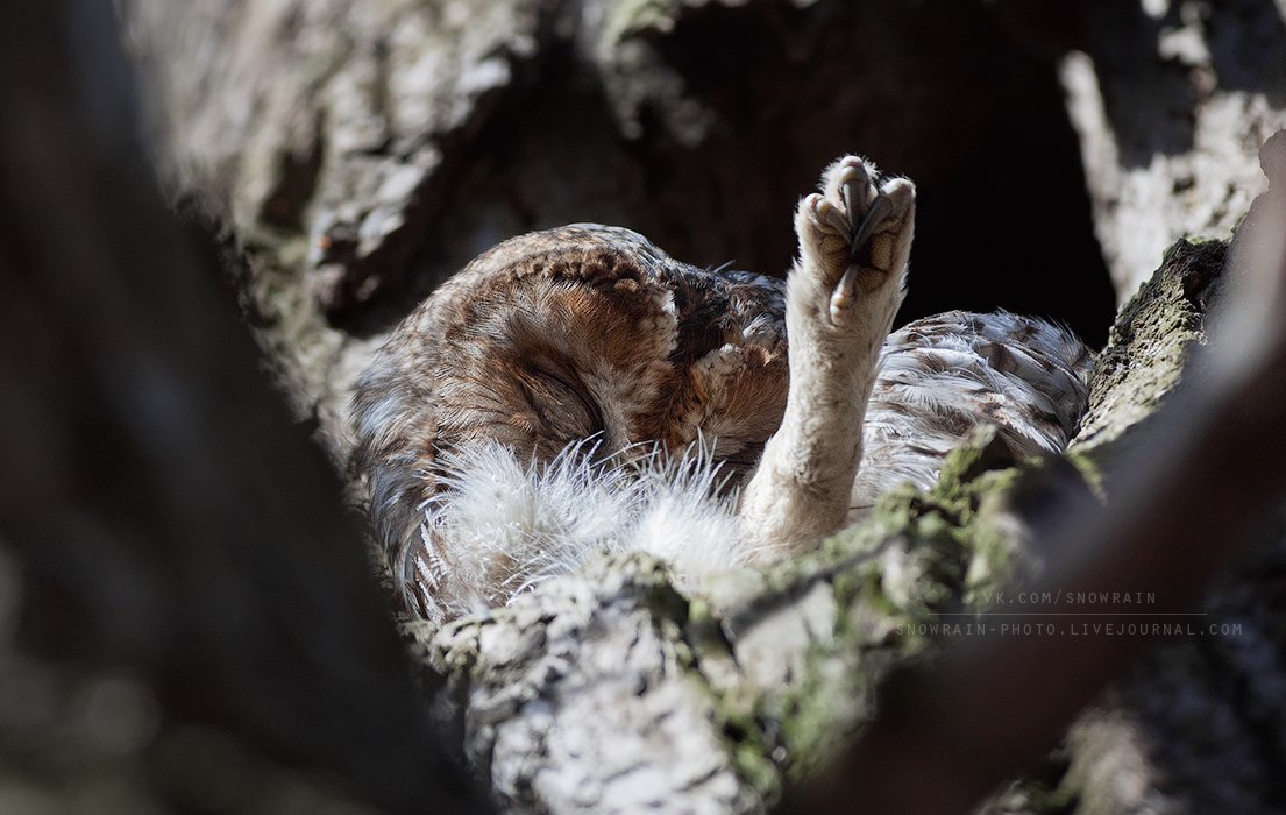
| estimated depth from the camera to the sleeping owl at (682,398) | 49.7 cm |
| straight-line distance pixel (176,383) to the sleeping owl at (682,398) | 24.0 cm |
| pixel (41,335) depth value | 26.2 cm |
